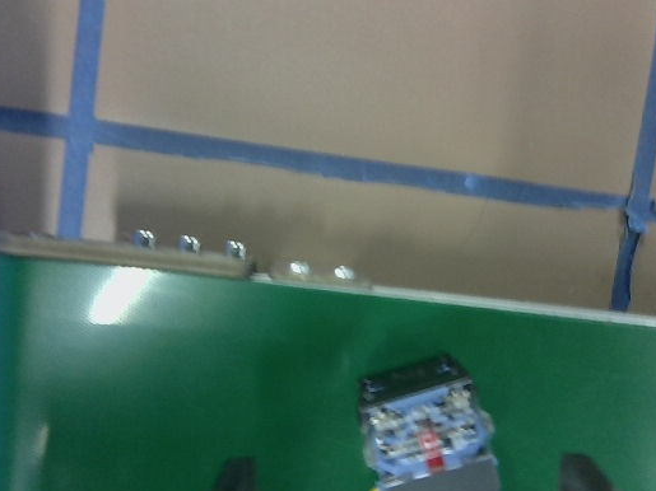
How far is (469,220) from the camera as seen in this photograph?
264 millimetres

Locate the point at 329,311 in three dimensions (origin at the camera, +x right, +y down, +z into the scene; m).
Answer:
(0.000, 0.021, 0.193)

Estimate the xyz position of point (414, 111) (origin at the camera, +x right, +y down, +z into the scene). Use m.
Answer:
(0.038, -0.059, 0.260)

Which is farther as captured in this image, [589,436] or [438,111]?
[438,111]

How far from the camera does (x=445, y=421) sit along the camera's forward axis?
0.187 metres

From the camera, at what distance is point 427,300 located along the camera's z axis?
19.4 cm

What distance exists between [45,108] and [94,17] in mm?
43

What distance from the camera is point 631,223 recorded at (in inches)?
10.53

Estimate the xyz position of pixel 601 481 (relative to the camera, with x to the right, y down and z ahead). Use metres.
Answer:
(0.057, 0.049, 0.119)

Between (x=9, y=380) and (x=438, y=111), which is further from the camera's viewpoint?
(x=438, y=111)

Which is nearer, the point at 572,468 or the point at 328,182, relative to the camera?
the point at 572,468

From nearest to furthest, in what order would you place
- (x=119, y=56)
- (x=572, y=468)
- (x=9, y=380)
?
(x=572, y=468)
(x=9, y=380)
(x=119, y=56)

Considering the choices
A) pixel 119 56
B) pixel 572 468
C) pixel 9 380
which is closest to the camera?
pixel 572 468

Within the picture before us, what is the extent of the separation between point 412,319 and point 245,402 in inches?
2.41

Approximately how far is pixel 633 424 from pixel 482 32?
172mm

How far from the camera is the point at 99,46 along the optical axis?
0.252 m

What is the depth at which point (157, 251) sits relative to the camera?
19.6 cm

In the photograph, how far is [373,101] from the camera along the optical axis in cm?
25.8

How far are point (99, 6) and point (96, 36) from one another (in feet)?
0.039

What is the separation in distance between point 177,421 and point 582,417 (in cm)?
13.8

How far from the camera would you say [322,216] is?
0.261m

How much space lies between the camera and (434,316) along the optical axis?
0.638ft

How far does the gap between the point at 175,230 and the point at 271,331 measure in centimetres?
8.8
